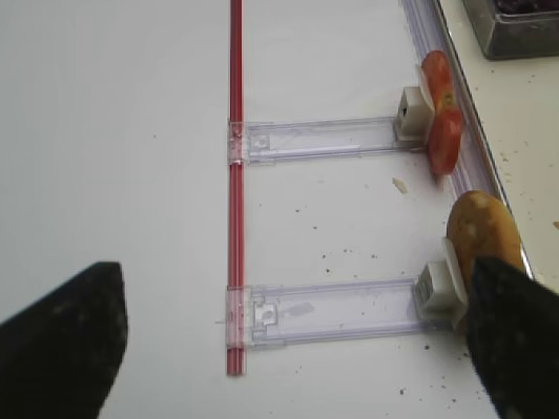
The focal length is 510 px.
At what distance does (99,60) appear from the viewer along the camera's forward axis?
46.3 cm

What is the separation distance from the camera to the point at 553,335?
0.085 metres

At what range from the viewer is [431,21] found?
1.519 feet

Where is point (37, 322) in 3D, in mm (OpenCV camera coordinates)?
(-41, 19, 91)

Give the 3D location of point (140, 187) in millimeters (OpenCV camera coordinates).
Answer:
(-105, -17, 392)

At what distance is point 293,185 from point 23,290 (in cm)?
19.8

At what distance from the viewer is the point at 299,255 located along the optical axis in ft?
1.173

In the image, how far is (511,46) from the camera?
425mm

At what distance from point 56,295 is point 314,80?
368mm

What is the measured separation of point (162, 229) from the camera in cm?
37.4

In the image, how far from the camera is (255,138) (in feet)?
1.345

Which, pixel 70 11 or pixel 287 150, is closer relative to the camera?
pixel 287 150

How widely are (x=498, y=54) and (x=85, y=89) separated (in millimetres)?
356

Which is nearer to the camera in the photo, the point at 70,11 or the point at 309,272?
the point at 309,272

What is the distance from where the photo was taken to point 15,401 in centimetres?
7.9

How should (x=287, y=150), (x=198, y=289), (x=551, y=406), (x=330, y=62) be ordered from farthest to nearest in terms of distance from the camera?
(x=330, y=62) > (x=287, y=150) > (x=198, y=289) > (x=551, y=406)

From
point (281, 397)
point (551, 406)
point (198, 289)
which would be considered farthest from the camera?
point (198, 289)

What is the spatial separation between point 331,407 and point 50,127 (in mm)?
307

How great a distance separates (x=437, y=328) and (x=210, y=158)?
20.6cm

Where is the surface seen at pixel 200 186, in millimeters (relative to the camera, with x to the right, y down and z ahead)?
(-60, -18, 390)

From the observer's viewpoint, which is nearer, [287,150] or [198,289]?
[198,289]

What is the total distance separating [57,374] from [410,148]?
34.3 cm

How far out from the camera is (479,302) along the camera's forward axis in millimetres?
112
